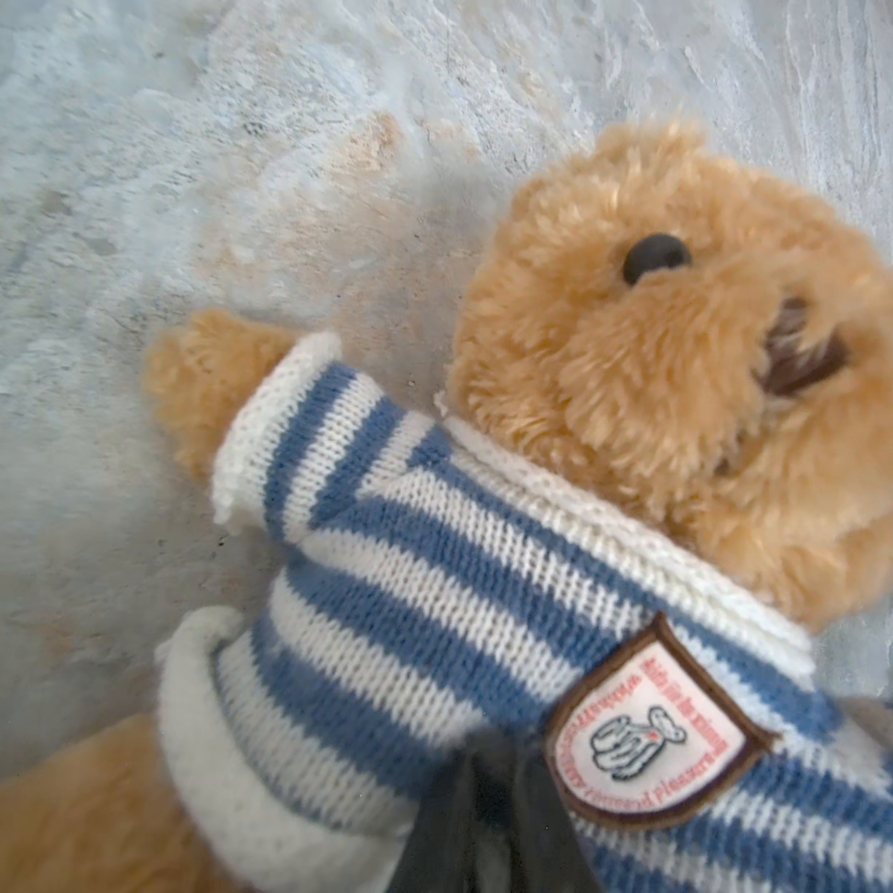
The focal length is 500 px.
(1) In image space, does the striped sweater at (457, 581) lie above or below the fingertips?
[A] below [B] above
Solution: B
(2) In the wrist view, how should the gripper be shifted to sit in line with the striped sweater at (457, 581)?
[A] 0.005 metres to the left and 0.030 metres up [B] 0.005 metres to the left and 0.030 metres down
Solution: A
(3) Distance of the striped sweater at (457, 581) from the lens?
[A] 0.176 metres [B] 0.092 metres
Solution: B
